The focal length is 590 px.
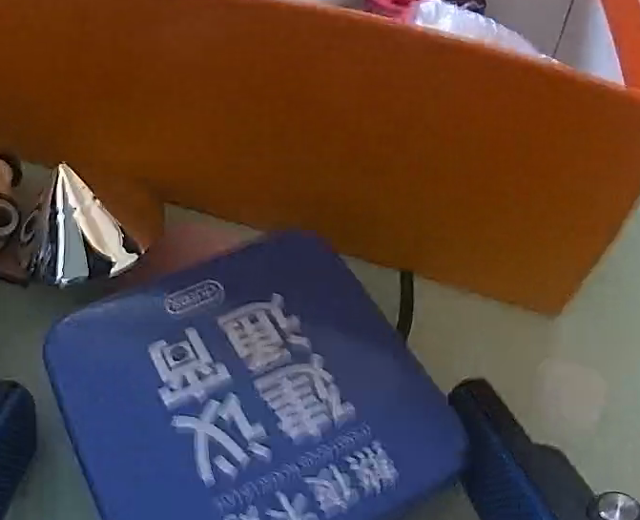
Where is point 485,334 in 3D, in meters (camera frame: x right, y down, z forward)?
(0.040, 0.018, 0.138)

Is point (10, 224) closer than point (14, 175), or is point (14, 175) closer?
point (10, 224)

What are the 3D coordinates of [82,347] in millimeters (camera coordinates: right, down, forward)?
(-43, 17, 101)

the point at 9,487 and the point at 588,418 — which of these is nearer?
the point at 9,487

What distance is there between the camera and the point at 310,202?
0.447 feet

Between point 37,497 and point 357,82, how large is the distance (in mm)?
104

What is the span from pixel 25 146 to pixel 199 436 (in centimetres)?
10.5

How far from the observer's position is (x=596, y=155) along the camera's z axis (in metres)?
0.102

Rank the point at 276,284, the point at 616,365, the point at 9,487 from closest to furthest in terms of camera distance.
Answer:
the point at 9,487 < the point at 276,284 < the point at 616,365

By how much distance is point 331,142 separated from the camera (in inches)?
4.76

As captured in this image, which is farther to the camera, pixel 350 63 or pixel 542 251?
pixel 542 251

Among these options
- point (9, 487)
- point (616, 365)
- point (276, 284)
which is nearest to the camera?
point (9, 487)

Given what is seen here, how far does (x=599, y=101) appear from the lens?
92mm

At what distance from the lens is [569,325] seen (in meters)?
0.141

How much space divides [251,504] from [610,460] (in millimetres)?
86

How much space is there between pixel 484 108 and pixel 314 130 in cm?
3.6

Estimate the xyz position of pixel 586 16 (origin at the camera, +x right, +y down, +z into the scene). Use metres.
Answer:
(0.091, -0.078, 0.169)

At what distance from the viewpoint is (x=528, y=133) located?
0.103 metres

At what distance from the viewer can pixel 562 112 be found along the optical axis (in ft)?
0.318

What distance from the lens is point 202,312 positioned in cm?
10.8

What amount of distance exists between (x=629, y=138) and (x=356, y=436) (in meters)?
0.072

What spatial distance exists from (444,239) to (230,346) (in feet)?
0.187

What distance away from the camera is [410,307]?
140mm
